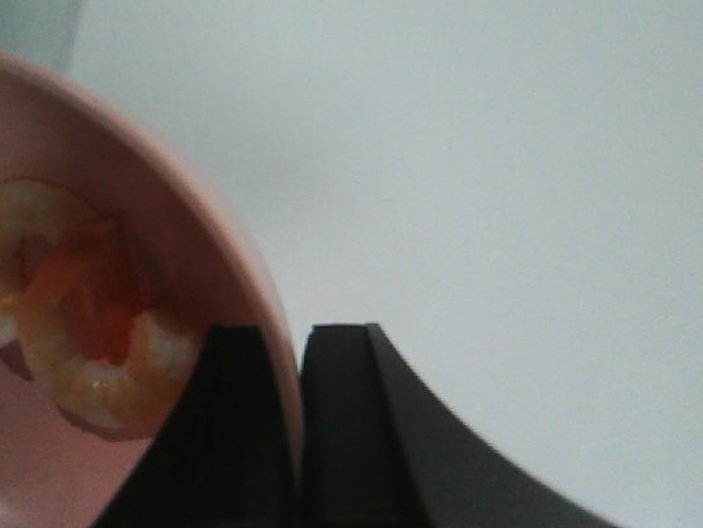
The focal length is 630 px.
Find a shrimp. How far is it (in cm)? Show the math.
Location: (112, 358)
Edge pixels: (23, 355), (124, 247)
Apparent size = sqrt((124 - 23)^2 + (355 - 247)^2) = 148 px
True size ≈ 3.5 cm
Distance = focal length * true size / apparent size = 630 * 3.5 / 148 = 14.9 cm
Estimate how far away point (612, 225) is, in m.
0.28
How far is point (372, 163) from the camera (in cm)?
27.2
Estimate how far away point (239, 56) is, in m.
0.27
